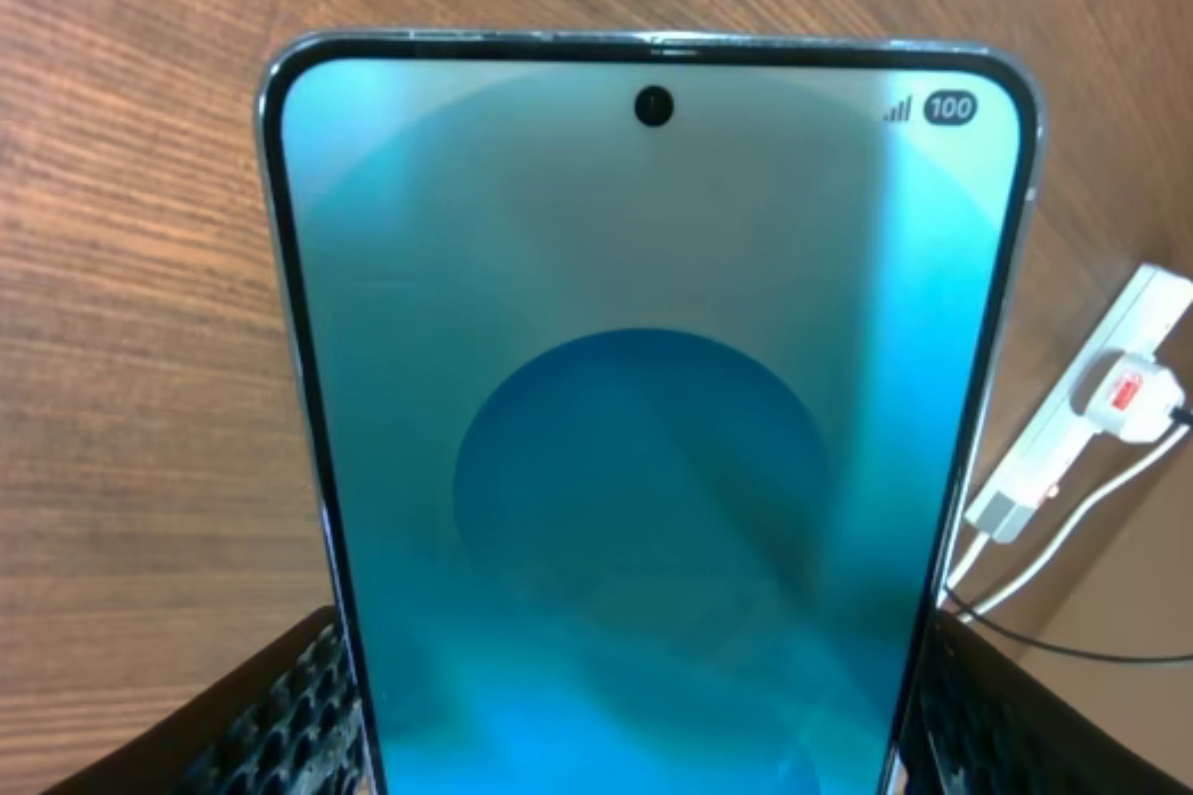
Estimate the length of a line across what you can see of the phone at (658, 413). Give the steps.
Real span ≈ 7.1 cm
Edge pixels: (306, 413), (980, 413)
Span in pixels = 980 - 306 = 674 px
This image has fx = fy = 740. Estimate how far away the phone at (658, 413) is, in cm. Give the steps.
Distance = focal length · real span / span in pixels = 740 · 7.1 / 674 = 7.8 cm
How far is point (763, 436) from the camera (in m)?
0.079
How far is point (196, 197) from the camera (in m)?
0.160
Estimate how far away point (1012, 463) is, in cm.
49.3
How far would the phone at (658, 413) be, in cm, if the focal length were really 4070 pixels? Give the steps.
Distance = focal length · real span / span in pixels = 4070 · 7.1 / 674 = 42.9 cm
